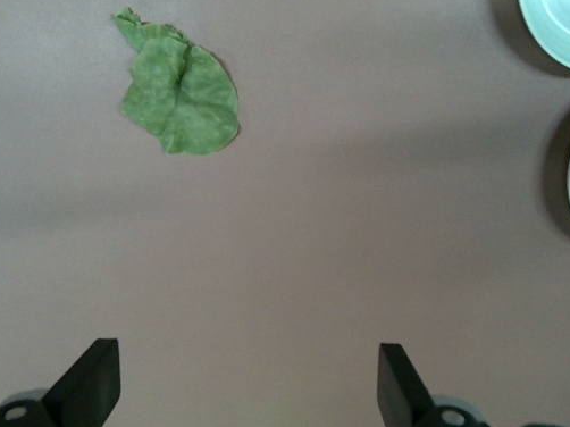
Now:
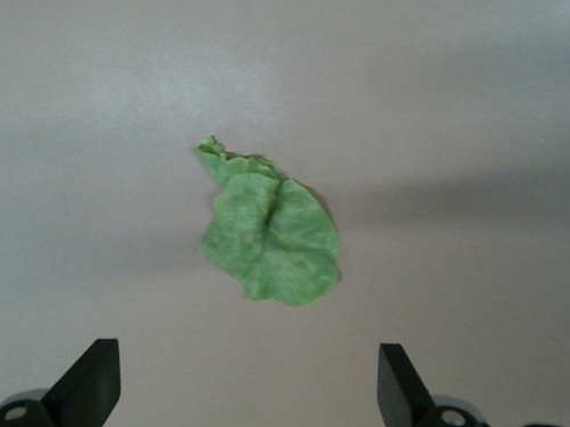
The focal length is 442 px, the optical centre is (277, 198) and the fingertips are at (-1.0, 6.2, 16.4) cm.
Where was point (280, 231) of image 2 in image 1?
[190, 90]
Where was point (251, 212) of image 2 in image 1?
[164, 71]
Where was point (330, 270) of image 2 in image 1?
[232, 122]
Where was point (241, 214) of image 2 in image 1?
[156, 72]
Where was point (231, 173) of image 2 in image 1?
[146, 38]
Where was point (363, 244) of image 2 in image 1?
[258, 101]
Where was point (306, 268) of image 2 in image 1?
[211, 119]
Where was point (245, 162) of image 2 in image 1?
[158, 28]
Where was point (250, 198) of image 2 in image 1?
[163, 59]
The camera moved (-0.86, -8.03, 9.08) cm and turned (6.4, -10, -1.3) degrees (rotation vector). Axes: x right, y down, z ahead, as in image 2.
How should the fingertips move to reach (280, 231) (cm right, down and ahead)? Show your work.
In image 1: (190, 90)
Lens distortion: small
Corrected for the turn = (190, 90) rotated by (-6.4, 10, 1.3) degrees = (271, 142)
Disparity in y = 142 - 231 = -89 px
Pixels from centre = 142 - 198 = -56 px
Depth = (focal length * move down - pixels from centre * move ahead) / disparity = (442 * (-8.03) - (-56) * 9.08) / (-89) = (-3549.26 - (-508.48)) / (-89) = -3040.78 / (-89) = 34.2 cm
Right of the camera = (x - centre x) * depth / focal length = (280 - 277) * 34.2 / 442 = 0.2 cm
Down from the camera = (y - centre y) * depth / focal length = (231 - 198) * 34.2 / 442 = 2.6 cm
From the fingertips = (right, down, depth) - fingertips = (0.2, 2.6, 34.2) - (-1.0, 6.2, 16.4) = (1.2, -3.6, 17.8) cm
Between the fingers? no
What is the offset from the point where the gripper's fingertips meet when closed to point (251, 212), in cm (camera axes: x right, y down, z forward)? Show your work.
In image 1: (164, 71)
Lens distortion: small
Corrected for the turn = (164, 71) rotated by (-6.4, 10, 1.3) degrees = (247, 124)
Disparity in y = 124 - 212 = -88 px
Pixels from centre = 124 - 198 = -74 px
Depth = (focal length * move down - pixels from centre * move ahead) / disparity = (442 * (-8.03) - (-74) * 9.08) / (-88) = (-3549.26 - (-671.92)) / (-88) = -2877.34 / (-88) = 32.7 cm
Right of the camera = (x - centre x) * depth / focal length = (251 - 277) * 32.7 / 442 = -1.9 cm
Down from the camera = (y - centre y) * depth / focal length = (212 - 198) * 32.7 / 442 = 1.0 cm
From the fingertips = (right, down, depth) - fingertips = (-1.9, 1.0, 32.7) - (-1.0, 6.2, 16.4) = (-0.9, -5.2, 16.3) cm
Between the fingers? no
